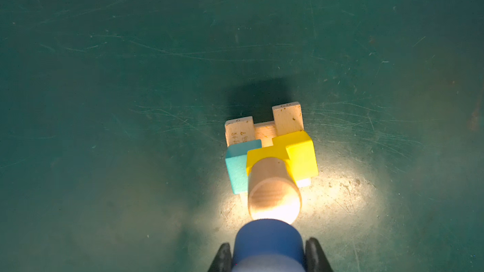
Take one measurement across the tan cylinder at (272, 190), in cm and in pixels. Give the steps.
Actual size: about 2.9 cm
Edges: (248, 190), (299, 190)
Size in pixels = 299 - 248 = 51 px
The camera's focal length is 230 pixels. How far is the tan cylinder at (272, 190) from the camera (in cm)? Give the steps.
Depth = focal length * actual size / size in pixels = 230 * 2.9 / 51 = 13.1 cm
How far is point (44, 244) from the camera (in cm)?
25.2
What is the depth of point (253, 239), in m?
0.090
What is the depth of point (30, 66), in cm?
21.1
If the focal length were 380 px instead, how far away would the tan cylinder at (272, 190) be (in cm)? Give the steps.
Depth = focal length * actual size / size in pixels = 380 * 2.9 / 51 = 21.6 cm
